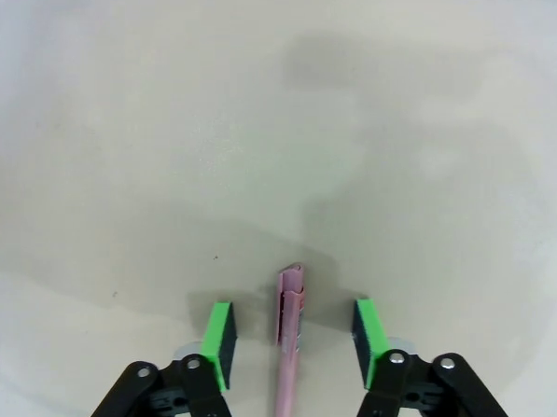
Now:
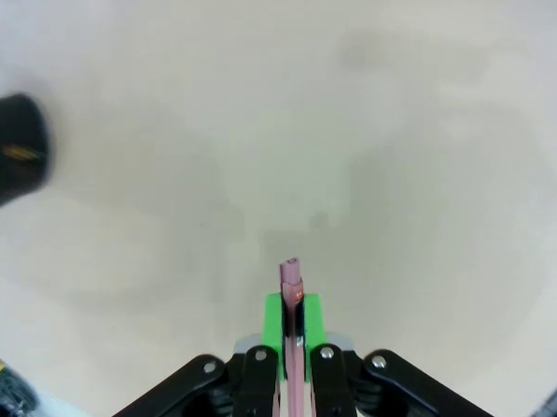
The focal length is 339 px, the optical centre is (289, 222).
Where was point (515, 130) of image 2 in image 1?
[507, 136]
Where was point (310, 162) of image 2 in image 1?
[229, 211]
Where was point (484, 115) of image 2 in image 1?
[464, 120]
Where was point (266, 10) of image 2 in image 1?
[153, 14]
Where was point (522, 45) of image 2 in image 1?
[506, 21]
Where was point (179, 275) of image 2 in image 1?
[104, 351]
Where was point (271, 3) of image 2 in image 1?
[158, 4]
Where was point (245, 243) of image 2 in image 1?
[167, 315]
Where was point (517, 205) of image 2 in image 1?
[514, 234]
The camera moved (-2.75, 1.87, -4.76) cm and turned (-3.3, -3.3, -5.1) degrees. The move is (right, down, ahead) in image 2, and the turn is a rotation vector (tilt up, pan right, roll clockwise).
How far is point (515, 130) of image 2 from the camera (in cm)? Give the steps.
Same point in image 1: (507, 136)
Lens distortion: too large to triangulate
Depth ≈ 16.4 cm
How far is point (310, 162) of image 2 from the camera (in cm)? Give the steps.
Same point in image 1: (229, 211)
Lens distortion: small
With the camera's turn undone = (229, 211) rotated by (3.3, 3.3, 5.1) degrees = (251, 187)
Parallax in x = 251 - 310 = -59 px
Pixels from centre = 251 - 289 = -38 px
Depth = (focal length × move right - pixels from centre × move ahead) / parallax = (339 × (-2.75) - (-38) × (-4.76)) / (-59) = (-932.25 - 180.88) / (-59) = -1113.13 / (-59) = 18.9 cm
